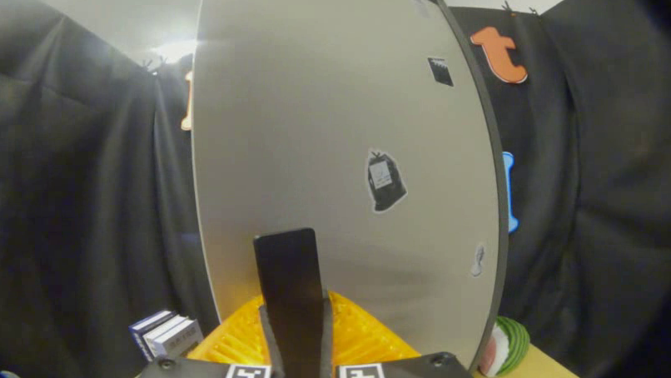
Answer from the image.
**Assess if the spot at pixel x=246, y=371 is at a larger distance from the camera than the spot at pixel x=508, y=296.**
no

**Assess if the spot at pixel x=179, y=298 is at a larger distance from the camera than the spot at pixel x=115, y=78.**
yes

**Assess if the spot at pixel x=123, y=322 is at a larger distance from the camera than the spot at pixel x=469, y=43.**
no

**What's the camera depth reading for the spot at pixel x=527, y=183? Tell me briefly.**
73.1 cm, roughly.

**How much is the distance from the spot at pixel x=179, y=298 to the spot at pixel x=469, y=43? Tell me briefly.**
Around 153.1 cm, point to point.

